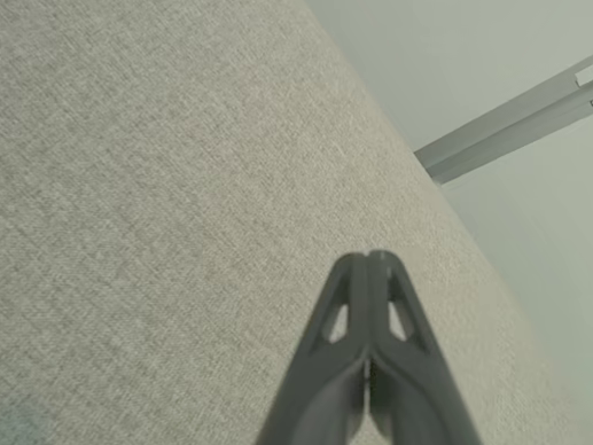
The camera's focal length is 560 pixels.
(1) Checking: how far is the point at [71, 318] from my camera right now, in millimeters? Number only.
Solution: 159
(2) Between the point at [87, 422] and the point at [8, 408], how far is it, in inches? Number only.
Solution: 0.8
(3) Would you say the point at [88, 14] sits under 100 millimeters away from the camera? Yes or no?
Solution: No
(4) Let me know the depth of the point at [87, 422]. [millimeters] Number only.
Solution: 151
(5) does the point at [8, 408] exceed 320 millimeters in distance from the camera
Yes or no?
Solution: No
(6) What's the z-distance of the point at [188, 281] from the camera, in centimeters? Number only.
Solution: 19.2
